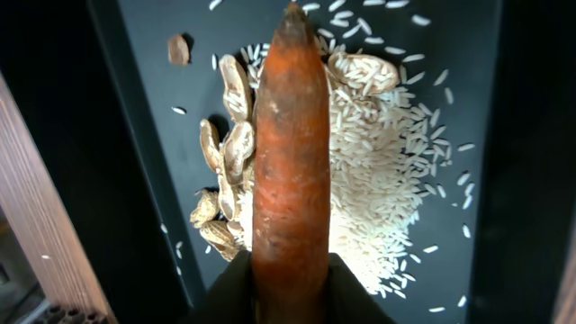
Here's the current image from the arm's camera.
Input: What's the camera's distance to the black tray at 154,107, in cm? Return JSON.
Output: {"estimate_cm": 14.9}
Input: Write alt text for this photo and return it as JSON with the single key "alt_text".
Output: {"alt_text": "A gripper holds a carrot above a dark tray scattered with white rice and peanut shells."}
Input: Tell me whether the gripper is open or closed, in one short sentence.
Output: The gripper is closed around an orange object.
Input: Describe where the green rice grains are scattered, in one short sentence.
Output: The rice grains are white, not green, and they are scattered on the dark tray around and beneath the held object.
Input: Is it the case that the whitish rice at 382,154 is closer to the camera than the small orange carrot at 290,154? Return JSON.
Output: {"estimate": false}
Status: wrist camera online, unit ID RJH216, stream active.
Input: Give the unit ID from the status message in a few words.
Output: RJH216
